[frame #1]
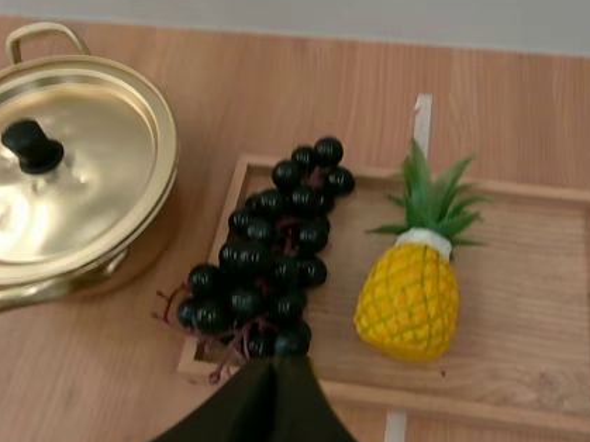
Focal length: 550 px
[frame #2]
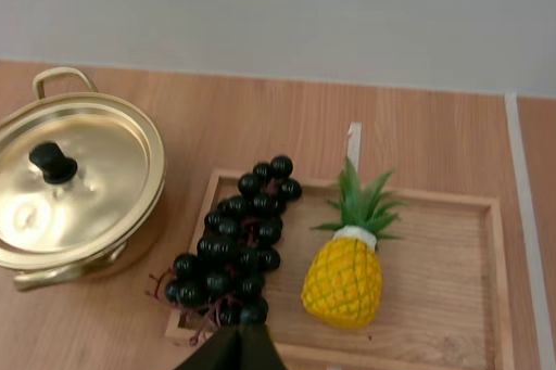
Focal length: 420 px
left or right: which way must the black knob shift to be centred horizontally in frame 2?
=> Right.
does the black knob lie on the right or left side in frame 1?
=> Left.
